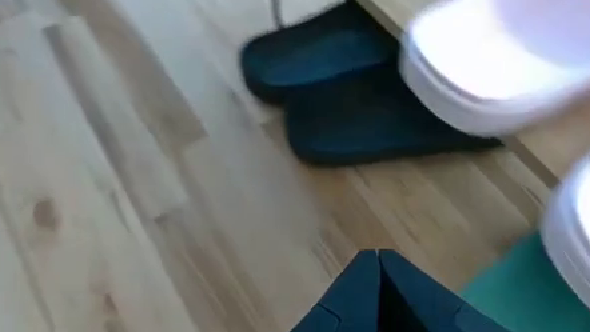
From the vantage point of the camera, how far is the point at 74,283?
353 millimetres

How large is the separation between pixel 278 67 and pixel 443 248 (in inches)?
8.81

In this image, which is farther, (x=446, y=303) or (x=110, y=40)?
(x=110, y=40)

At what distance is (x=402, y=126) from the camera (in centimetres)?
37.1

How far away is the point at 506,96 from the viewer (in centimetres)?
18.9

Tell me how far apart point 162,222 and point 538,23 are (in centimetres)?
30.7

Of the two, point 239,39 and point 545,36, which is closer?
point 545,36

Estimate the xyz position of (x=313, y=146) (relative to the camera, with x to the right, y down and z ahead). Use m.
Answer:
(0.017, -0.017, 0.372)

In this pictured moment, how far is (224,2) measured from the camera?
0.50m

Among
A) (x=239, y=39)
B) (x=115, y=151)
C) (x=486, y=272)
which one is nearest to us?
(x=486, y=272)

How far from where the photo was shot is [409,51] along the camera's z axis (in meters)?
0.21

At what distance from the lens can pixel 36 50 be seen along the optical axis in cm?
49.5

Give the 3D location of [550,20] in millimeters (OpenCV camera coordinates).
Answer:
(132, -76, 215)

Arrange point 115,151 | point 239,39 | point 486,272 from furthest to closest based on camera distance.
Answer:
point 239,39, point 115,151, point 486,272

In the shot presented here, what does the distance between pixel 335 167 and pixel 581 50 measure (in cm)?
21.3

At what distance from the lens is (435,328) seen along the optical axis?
0.06 meters

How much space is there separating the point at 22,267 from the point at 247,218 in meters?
0.18

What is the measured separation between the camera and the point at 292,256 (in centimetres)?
34.2

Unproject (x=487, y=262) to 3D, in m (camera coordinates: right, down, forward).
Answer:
(0.151, 0.075, 0.320)

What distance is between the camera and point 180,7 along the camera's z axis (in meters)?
0.51

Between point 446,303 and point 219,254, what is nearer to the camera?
point 446,303

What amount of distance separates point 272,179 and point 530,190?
0.22m

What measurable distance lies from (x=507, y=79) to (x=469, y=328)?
16.4 centimetres
